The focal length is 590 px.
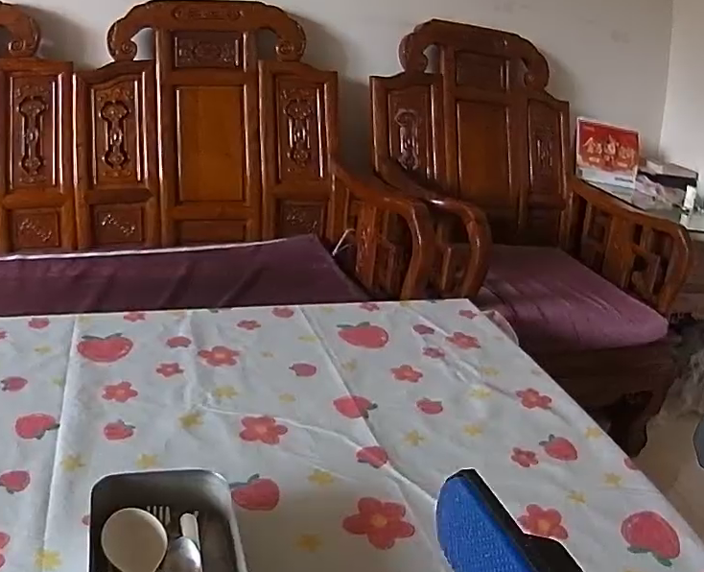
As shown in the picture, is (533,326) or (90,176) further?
(90,176)

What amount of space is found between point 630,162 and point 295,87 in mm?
1189

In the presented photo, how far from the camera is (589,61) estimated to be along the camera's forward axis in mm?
1838

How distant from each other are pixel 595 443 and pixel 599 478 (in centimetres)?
7.0

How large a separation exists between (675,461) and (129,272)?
1607 millimetres

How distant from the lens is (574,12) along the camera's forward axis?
1761mm

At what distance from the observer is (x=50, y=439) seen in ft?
1.873

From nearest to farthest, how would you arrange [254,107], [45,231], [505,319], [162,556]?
[162,556] < [505,319] < [45,231] < [254,107]

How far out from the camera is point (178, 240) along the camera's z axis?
1.483m

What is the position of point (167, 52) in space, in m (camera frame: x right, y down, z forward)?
(-0.450, -0.614, 1.392)

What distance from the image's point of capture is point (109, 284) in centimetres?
120.5

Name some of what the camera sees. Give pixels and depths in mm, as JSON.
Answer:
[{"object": "carved wooden sofa", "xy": [50, 161], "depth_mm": 1340}, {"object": "cream plastic spoon", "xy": [141, 555], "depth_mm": 422}, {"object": "metal spoon", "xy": [189, 569], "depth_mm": 425}, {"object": "strawberry-print tablecloth", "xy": [299, 392], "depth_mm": 735}]

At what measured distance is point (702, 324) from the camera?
1.712 metres

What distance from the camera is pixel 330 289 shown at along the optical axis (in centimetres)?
130.9

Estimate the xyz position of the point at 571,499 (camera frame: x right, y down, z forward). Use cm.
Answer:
(25.9, 23.0, 60.5)

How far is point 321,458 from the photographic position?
622 mm

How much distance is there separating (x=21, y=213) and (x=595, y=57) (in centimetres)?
189.0

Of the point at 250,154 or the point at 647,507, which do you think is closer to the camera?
the point at 647,507
